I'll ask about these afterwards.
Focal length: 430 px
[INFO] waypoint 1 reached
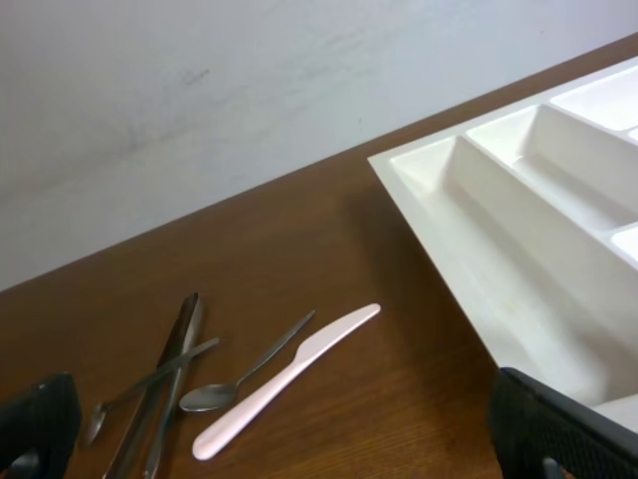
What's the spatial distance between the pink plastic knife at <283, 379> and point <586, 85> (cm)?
about 39.6 cm

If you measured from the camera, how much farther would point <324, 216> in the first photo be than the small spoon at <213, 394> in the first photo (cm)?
about 17.0 cm

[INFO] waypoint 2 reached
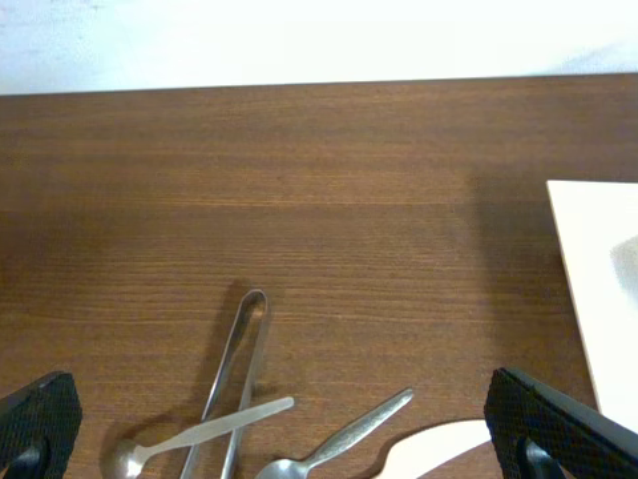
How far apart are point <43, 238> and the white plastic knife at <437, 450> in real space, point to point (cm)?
about 35.6 cm

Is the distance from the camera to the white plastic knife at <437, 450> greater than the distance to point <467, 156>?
nope

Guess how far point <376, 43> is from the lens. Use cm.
about 41.0 cm

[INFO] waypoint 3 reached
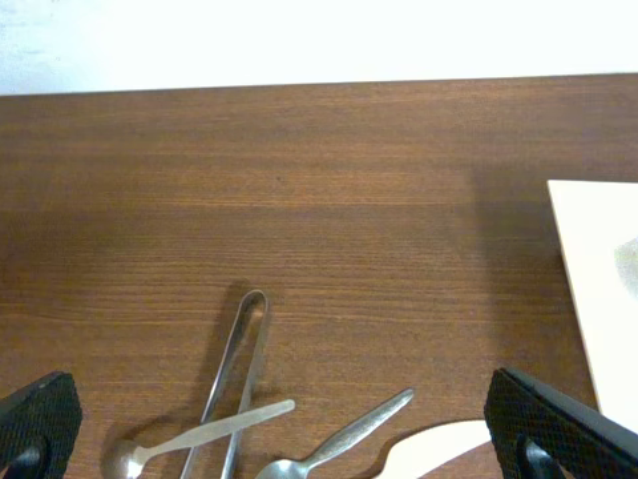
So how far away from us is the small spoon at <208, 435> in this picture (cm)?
about 27.4 cm

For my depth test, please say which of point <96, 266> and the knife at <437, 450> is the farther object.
point <96, 266>

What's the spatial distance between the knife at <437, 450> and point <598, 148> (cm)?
about 30.6 cm

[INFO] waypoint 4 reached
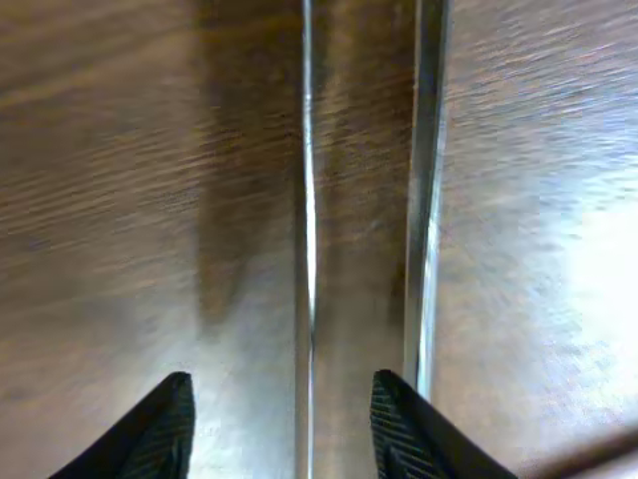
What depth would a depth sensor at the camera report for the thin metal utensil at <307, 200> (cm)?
about 8.7 cm

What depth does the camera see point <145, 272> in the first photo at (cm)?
about 52.3 cm

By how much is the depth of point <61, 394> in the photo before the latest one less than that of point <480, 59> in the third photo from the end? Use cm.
34.5 cm

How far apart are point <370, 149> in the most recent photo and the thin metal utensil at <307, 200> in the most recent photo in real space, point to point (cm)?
about 1.6 cm

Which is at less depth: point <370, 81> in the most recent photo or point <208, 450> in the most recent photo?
point <370, 81> in the most recent photo

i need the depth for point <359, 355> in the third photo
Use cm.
about 31.7 cm

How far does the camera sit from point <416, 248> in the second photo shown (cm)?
about 35.9 cm

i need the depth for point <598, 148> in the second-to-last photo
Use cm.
about 40.8 cm

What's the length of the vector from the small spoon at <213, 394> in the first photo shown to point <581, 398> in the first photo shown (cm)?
about 24.1 cm

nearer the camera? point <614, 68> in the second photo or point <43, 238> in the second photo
point <43, 238> in the second photo

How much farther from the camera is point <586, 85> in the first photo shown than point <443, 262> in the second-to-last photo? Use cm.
8.0 cm

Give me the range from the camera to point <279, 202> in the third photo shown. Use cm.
about 37.8 cm

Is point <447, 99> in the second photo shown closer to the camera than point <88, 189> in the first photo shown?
yep

